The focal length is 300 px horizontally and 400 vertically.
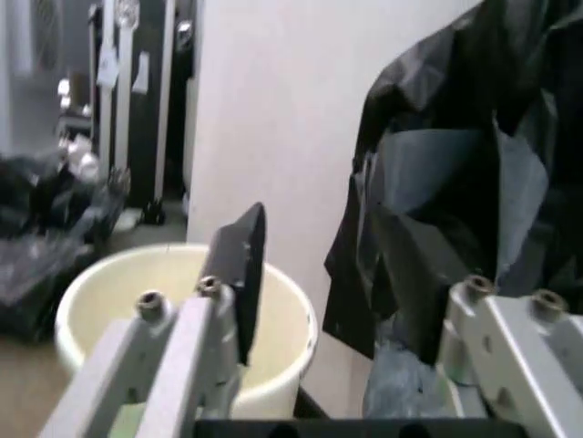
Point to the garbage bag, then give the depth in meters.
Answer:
[455,173], 0.316 meters

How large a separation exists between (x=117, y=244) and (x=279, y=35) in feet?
2.63

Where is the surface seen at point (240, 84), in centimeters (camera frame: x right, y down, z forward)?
(-10.9, -23.1, 67.0)

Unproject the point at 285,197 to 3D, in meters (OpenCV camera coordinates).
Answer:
(-0.007, -0.033, 0.559)

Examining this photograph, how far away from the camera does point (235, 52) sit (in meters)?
0.69

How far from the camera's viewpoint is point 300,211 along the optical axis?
0.53m

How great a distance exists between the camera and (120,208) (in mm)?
998

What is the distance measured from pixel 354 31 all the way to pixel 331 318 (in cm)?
32.8

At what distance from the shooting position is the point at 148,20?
105.8cm

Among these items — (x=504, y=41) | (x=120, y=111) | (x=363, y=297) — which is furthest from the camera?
(x=120, y=111)

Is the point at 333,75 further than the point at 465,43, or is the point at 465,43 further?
the point at 333,75

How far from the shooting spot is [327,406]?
0.50 meters

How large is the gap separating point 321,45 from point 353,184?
21.6cm

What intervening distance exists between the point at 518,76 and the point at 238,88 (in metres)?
0.54

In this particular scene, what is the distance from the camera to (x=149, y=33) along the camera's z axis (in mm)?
1071

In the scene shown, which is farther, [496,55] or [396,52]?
[396,52]

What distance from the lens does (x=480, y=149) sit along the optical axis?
0.30m

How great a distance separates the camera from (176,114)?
57.46 inches
